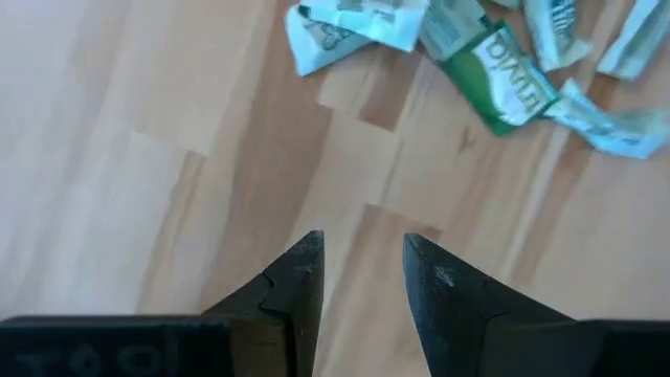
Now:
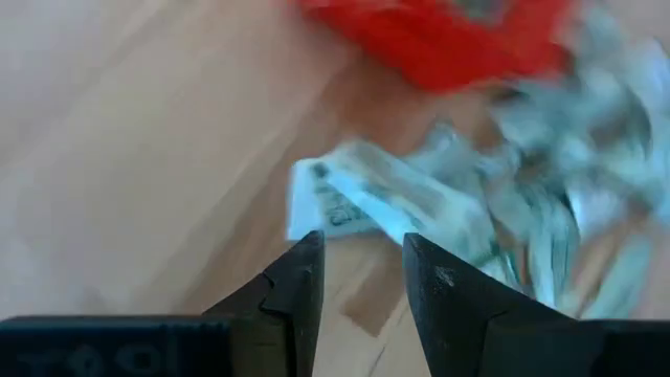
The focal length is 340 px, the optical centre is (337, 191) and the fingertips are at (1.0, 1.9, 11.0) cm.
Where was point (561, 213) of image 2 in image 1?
out of view
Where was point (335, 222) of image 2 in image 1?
[328, 47]
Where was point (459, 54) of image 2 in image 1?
out of view
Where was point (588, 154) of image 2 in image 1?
out of view
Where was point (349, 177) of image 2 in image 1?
[328, 4]
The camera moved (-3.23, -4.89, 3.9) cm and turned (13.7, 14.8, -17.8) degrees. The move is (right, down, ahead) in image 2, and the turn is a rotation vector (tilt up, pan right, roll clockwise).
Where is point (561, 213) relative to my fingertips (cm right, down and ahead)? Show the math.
Match in image 1: out of view, so can't triangulate
Depth ~ 16.9 cm
Right of the camera ~ 11.3 cm
Down from the camera ~ 1.1 cm
Offset = (right, down, depth) - fingertips = (11.3, 1.1, 16.9) - (1.0, 1.9, 11.0) = (10.3, -0.8, 5.9) cm
Would closing now pinch that exact spot? no
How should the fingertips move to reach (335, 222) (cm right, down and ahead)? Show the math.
Match in image 1: (328, 47)
Lens distortion: small
With the camera's turn undone = (328, 47) rotated by (-13.7, -14.8, 17.8) degrees = (273, 123)
Shift in y = 123 - 222 = -99 px
Pixels from centre = 123 - 191 = -68 px
Depth = (focal length * move down - pixels from centre * move ahead) / shift = (340 * (-4.89) - (-68) * 3.9) / (-99) = (-1662.6 - (-265.2)) / (-99) = -1397.4 / (-99) = 14.1 cm
Right of the camera = (x - centre x) * depth / focal length = (335 - 337) * 14.1 / 340 = -0.1 cm
Down from the camera = (y - centre y) * depth / focal length = (222 - 191) * 14.1 / 340 = 1.3 cm
Offset = (right, down, depth) - fingertips = (-0.1, 1.3, 14.1) - (1.0, 1.9, 11.0) = (-1.1, -0.6, 3.1) cm
Would closing now pinch that exact spot? no
